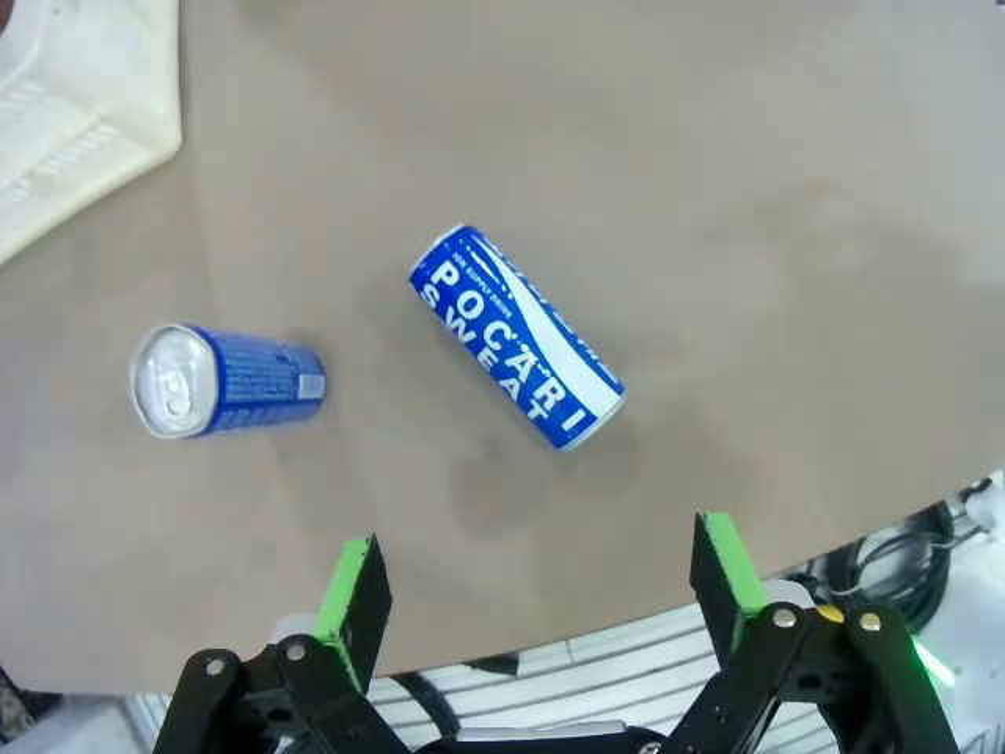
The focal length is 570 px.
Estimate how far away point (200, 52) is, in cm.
35.9
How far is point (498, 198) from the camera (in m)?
0.347
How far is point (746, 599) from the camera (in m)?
0.101
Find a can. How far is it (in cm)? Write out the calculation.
Position in the image: (487, 302)
Opposite edges: (434, 242), (599, 427)
Size in the image = √((599 − 434)² + (427 − 242)²) = 248 px
Actual size ≈ 13.2 cm
Distance from the camera = focal length × actual size / size in the image = 570 × 13.2 / 248 = 30.3 cm
